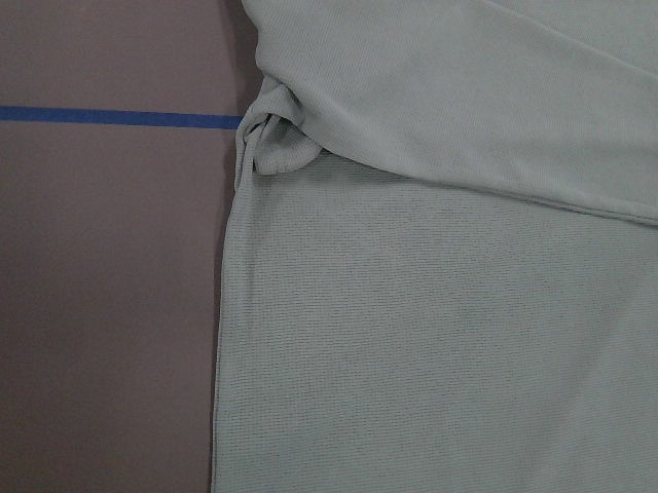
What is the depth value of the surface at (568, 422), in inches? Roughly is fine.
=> 13 in.
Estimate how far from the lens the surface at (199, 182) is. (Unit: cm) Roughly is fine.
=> 32 cm.
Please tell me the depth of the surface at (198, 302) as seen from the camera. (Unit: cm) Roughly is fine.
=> 30 cm.
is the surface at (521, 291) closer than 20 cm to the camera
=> No.
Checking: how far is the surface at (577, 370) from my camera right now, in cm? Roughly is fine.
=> 34 cm.
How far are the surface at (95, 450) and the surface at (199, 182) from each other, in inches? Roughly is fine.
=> 7 in.
